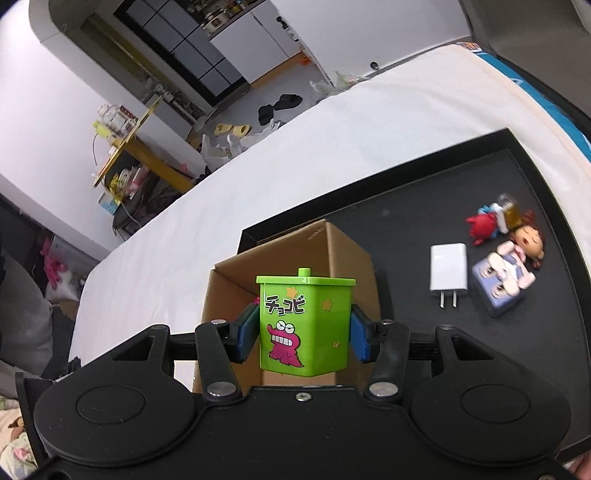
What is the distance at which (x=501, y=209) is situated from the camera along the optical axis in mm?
208

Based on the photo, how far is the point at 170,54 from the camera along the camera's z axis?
2.261m

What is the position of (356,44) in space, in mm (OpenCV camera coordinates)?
(264, -1019, 1119)

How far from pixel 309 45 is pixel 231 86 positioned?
77.51 inches

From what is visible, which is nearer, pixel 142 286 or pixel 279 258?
pixel 279 258

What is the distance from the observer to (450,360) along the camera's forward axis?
0.065 meters

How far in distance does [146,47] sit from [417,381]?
3544 mm

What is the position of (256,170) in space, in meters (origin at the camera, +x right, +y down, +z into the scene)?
(-0.100, -0.155, 0.562)

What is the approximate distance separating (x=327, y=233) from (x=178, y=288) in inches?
16.50

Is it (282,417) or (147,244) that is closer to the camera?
(282,417)

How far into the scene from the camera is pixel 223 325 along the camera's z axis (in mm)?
99

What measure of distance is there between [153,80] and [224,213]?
295.0cm

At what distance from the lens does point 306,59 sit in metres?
1.946

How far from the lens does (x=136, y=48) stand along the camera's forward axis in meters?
2.083

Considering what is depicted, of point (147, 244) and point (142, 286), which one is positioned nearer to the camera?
point (142, 286)

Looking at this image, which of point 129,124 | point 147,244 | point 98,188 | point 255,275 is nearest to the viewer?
point 255,275

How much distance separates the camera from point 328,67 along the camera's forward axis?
1.233m

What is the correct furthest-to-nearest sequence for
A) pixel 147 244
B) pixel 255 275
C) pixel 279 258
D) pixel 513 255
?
pixel 147 244 → pixel 255 275 → pixel 279 258 → pixel 513 255

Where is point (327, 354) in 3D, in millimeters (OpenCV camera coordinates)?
(10, 47, 111)

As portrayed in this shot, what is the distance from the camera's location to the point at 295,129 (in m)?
0.557

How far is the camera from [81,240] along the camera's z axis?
1.347m

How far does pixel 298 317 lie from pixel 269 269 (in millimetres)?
179

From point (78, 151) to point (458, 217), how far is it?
2.065 m
